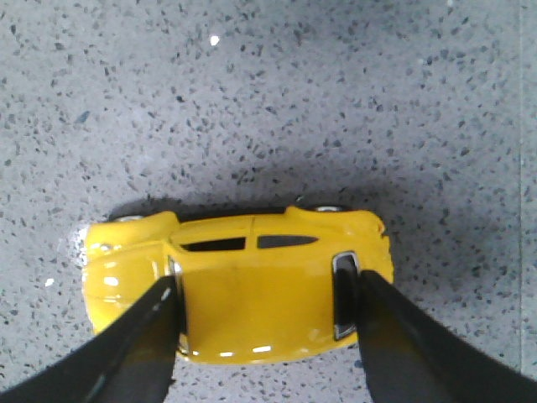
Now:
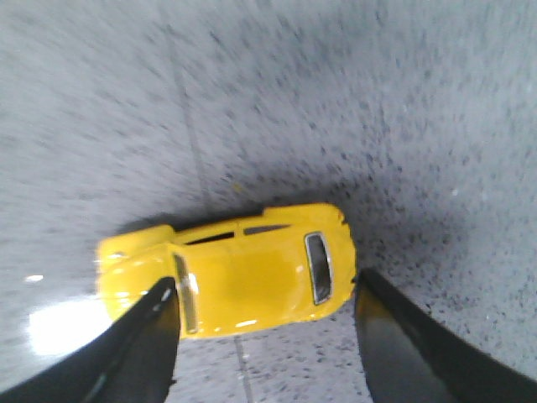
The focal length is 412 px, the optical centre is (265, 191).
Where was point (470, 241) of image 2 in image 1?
out of view
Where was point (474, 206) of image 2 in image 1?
out of view
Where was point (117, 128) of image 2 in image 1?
[426, 21]
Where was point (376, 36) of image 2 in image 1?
out of view
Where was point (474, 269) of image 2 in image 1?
out of view
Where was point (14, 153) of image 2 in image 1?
[303, 42]
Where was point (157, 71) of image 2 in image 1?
out of view
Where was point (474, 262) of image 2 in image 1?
out of view
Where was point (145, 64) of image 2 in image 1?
out of view
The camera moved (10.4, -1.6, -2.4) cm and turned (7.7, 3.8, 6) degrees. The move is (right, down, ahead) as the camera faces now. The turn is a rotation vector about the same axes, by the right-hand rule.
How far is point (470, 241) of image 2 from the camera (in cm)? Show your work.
Same point in image 1: out of view, so can't triangulate
Depth by eye ~ 19.0 cm
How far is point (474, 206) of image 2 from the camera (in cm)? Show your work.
Same point in image 1: out of view, so can't triangulate
Depth by eye ~ 19.0 cm
